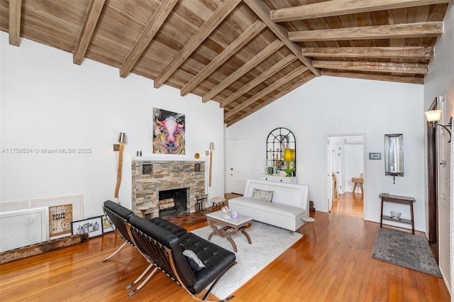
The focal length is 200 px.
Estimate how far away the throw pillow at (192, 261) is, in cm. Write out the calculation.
Edges: (185, 249), (200, 270)
Physical size: about 26.3 cm
Size in pixels = sqrt((200 - 185)^2 + (270 - 249)^2) = 26 px
Distance from the camera = focal length * physical size / size in pixels = 200 * 26.3 / 26 = 202.3 cm
